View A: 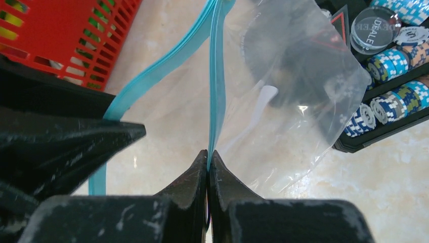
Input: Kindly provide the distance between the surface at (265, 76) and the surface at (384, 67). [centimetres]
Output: 16.2
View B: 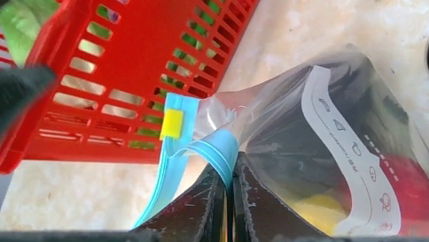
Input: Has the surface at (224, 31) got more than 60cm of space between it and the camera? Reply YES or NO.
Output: NO
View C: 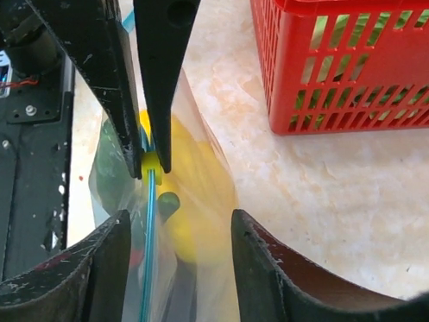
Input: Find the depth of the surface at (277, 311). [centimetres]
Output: 7.8
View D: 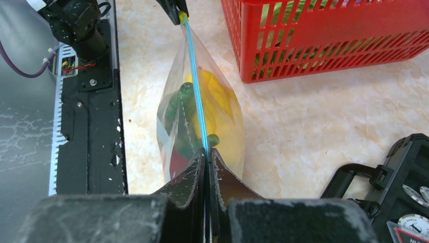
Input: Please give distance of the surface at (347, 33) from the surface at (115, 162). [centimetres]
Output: 44.6
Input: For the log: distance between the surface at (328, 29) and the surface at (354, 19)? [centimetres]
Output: 3.3
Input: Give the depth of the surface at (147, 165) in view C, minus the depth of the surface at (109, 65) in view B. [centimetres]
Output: -18.2
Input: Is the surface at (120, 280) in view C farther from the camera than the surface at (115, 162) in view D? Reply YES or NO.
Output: NO
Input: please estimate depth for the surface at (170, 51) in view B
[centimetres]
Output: 38.2
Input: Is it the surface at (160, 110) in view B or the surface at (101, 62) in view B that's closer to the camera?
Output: surface at (101, 62) in view B
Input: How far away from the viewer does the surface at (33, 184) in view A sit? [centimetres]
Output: 12.1
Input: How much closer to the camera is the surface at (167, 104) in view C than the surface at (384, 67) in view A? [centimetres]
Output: 15.9
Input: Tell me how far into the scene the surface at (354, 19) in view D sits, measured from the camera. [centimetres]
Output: 31.2
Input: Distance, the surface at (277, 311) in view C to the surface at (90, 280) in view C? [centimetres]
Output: 4.2
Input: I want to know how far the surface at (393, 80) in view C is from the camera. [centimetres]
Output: 35.9
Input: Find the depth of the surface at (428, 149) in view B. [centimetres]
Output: 33.2
